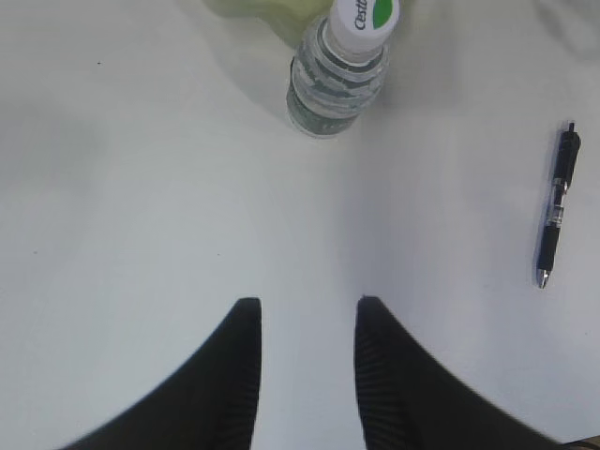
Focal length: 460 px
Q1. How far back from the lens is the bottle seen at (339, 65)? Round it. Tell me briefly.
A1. 0.26 m or so.

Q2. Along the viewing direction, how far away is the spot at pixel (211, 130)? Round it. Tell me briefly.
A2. 0.39 m or so.

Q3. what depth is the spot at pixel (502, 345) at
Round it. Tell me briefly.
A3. Estimated at 0.40 m.

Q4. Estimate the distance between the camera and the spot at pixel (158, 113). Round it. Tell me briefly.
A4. About 0.39 m.

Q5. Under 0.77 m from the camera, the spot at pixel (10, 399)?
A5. Yes.

